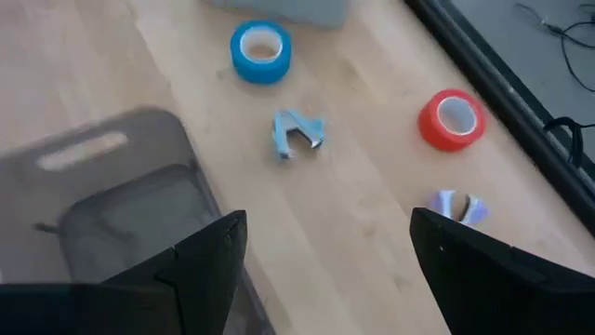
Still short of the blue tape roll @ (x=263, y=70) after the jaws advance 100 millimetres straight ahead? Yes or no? yes
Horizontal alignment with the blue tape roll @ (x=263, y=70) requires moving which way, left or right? Confirmed: left.
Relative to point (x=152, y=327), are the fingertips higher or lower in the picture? The fingertips are higher in the picture.
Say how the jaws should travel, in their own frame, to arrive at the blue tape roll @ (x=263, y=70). The gripper should go 46 millimetres left, 44 millimetres up and 219 millimetres forward.
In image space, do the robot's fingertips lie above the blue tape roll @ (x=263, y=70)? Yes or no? No.
